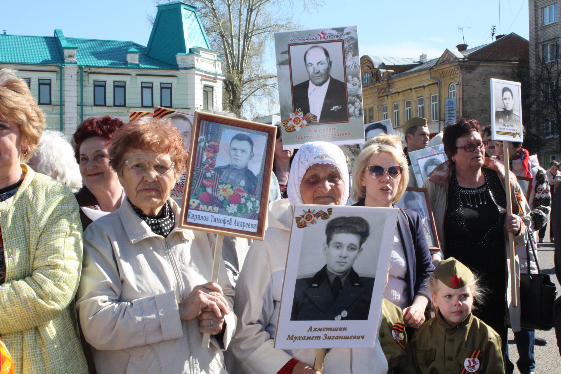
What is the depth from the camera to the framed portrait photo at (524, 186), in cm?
516.0
